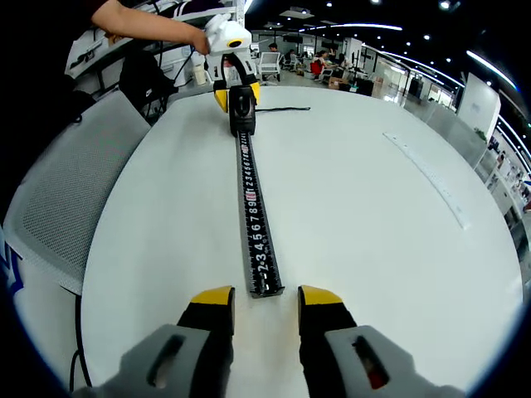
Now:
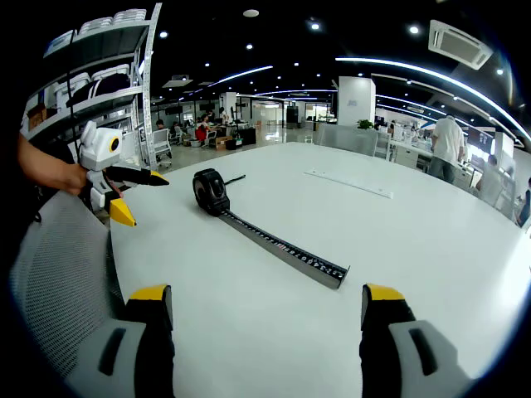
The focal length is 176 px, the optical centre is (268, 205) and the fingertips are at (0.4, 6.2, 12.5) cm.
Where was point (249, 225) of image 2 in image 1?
[250, 157]
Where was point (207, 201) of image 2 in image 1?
[231, 117]
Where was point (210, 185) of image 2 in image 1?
[234, 100]
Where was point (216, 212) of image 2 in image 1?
[236, 132]
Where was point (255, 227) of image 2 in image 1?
[254, 161]
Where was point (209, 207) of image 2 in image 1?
[232, 125]
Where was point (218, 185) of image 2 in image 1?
[241, 102]
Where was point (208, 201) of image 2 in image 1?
[232, 117]
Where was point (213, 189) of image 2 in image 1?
[236, 105]
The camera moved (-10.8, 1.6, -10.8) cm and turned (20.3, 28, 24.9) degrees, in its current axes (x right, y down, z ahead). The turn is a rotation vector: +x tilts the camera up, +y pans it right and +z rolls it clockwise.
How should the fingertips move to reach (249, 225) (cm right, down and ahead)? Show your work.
Match in image 1: (250, 157)
Lens distortion: small
Without the rotation = (250, 157) rotated by (-20.3, -28, -24.9) degrees = (145, 252)
Shift in x = 145 - 249 = -104 px
Pixels from centre = 145 - 268 = -123 px
Depth = (focal length × move right - pixels from centre × move ahead) / shift = (176 × (-10.8) - (-123) × (-10.8)) / (-104) = (-1900.8 - 1328.4) / (-104) = -3229.2 / (-104) = 31.0 cm
Right of the camera ≈ -3.5 cm
Down from the camera ≈ 3.7 cm
From the fingertips = (right, down, depth) - fingertips = (-3.5, 3.7, 31.0) - (0.4, 6.2, 12.5) = (-3.9, -2.5, 18.5) cm
Between the fingers? no
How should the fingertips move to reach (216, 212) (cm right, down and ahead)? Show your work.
Match in image 1: (236, 132)
Lens distortion: small
Without the rotation = (236, 132) rotated by (-20.3, -28, -24.9) degrees = (115, 232)
Shift in x = 115 - 216 = -101 px
Pixels from centre = 115 - 268 = -153 px
Depth = (focal length × move right - pixels from centre × move ahead) / shift = (176 × (-10.8) - (-153) × (-10.8)) / (-101) = (-1900.8 - 1652.4) / (-101) = -3553.2 / (-101) = 35.2 cm
Right of the camera ≈ -10.7 cm
Down from the camera ≈ 1.5 cm
From the fingertips = (right, down, depth) - fingertips = (-10.7, 1.5, 35.2) - (0.4, 6.2, 12.5) = (-11.1, -4.7, 22.7) cm
Between the fingers? no
